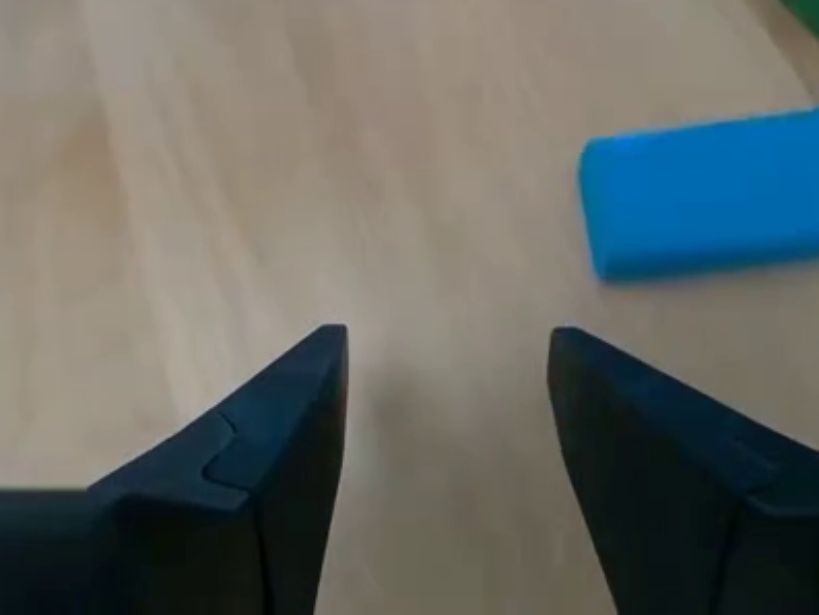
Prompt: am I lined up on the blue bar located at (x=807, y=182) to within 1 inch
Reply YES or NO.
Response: NO

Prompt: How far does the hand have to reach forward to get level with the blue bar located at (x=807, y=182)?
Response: About 1.5 centimetres, forward only.

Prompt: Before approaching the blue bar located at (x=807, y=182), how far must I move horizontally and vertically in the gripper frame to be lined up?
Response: Go 6.2 centimetres to the right and 2.7 centimetres up.

